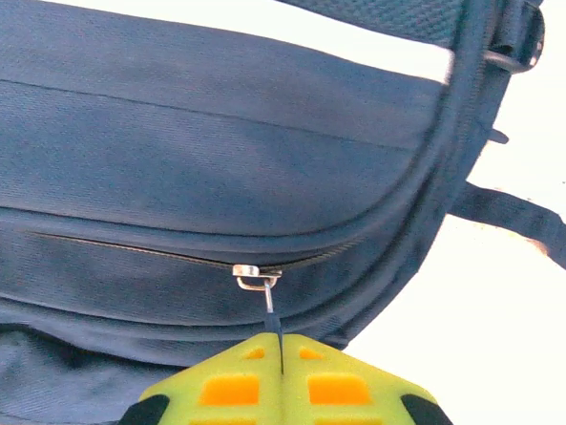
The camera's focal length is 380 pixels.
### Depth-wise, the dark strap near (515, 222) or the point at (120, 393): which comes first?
the point at (120, 393)

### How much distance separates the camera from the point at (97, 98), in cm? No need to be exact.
10 centimeters

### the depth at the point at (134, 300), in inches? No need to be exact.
5 inches

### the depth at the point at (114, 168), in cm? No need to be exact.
10 centimeters

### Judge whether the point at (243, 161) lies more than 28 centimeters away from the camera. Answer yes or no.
no

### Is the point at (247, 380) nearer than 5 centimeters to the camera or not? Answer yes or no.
no

